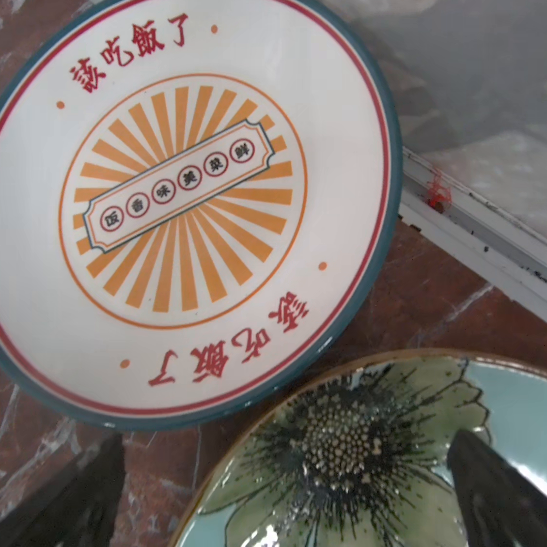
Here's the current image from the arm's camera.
(1) Sliding the sunburst plate at column 177, row 202 straight sideways out of the frame, which way is the longer trip, left or right?
a: left b: right
Solution: b
(2) Splitting the image down the middle, would the left piece hold more or less of the sunburst plate at column 177, row 202 than the right piece?
a: more b: less
Solution: a
